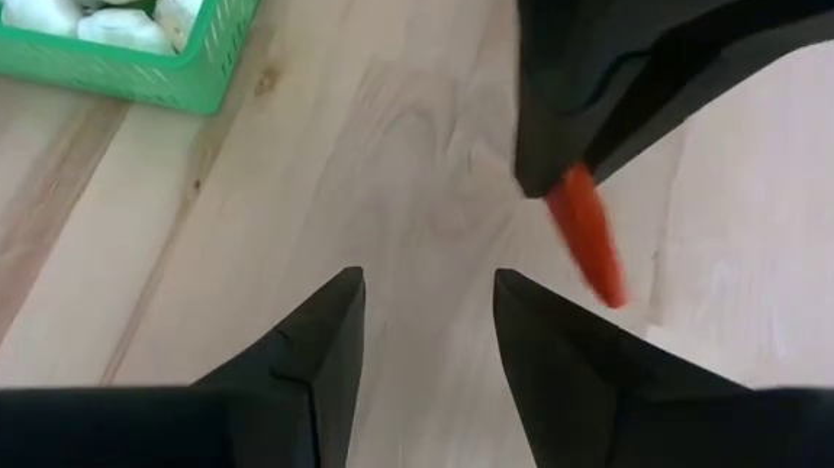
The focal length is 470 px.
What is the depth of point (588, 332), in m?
0.07
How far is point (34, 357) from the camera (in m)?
0.17
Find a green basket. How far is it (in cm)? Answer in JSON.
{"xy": [176, 81], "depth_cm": 17.1}
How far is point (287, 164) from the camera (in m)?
0.20
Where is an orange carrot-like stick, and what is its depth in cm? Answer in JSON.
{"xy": [573, 199], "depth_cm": 11.8}
